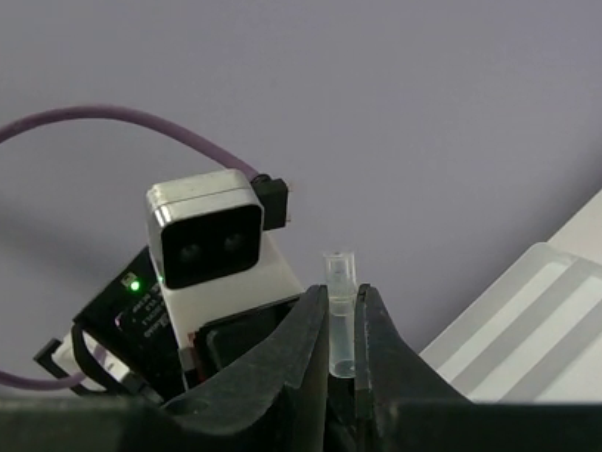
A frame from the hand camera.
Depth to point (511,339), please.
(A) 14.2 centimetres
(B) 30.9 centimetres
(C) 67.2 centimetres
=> (C) 67.2 centimetres
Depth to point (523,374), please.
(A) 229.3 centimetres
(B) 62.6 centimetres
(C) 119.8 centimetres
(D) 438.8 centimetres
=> (B) 62.6 centimetres
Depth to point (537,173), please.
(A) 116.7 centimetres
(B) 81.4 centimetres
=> (B) 81.4 centimetres
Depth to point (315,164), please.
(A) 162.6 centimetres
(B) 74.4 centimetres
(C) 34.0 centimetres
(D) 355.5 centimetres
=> (B) 74.4 centimetres
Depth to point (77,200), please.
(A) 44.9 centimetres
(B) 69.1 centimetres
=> (B) 69.1 centimetres
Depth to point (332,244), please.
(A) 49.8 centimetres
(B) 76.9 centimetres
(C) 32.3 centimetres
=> (B) 76.9 centimetres
